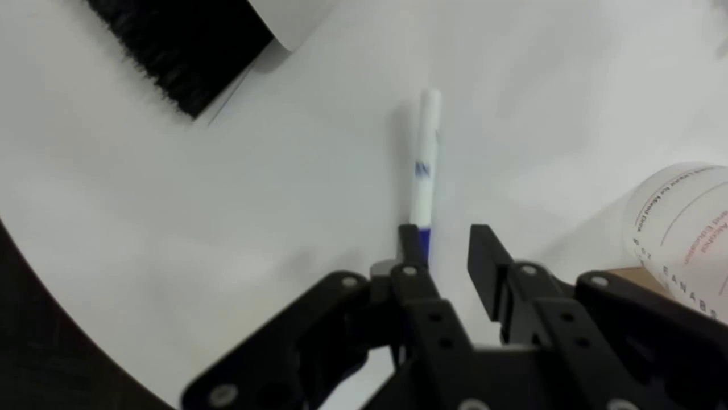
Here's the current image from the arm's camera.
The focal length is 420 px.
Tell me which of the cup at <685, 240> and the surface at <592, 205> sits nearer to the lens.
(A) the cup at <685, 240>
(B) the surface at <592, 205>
A
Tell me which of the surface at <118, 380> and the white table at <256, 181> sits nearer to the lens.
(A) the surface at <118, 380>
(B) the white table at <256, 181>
B
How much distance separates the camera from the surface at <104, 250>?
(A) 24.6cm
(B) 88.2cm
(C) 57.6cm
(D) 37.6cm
A
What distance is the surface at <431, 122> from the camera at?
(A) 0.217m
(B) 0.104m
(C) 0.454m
A
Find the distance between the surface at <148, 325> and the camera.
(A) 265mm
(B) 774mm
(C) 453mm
A
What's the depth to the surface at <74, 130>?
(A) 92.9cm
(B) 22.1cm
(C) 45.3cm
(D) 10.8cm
B
